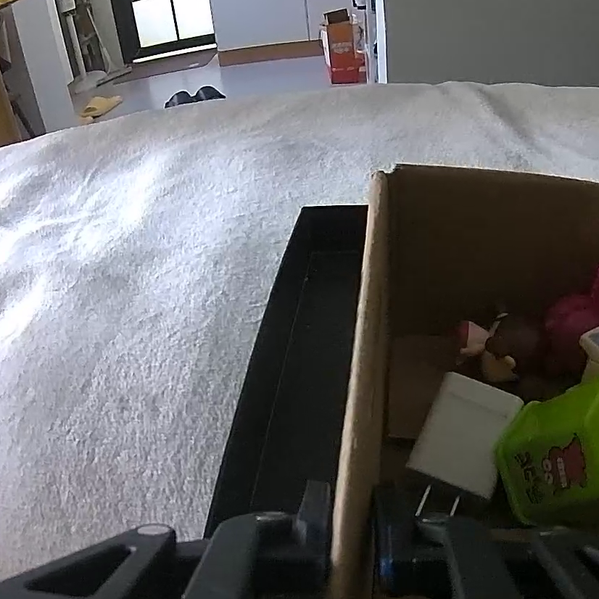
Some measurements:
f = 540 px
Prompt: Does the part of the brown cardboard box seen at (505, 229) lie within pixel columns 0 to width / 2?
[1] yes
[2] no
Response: 2

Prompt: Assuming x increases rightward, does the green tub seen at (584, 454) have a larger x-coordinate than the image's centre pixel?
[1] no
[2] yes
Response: 2

